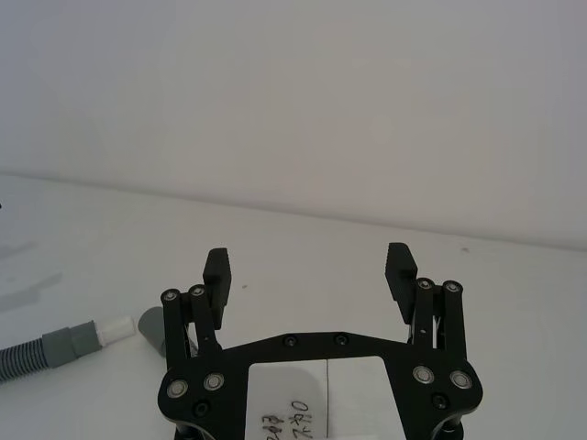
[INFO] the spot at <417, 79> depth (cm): 37.0
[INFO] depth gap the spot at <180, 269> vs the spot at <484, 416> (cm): 11.4
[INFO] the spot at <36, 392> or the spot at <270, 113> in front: spot at <36, 392>
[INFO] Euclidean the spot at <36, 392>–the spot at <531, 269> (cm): 48.5
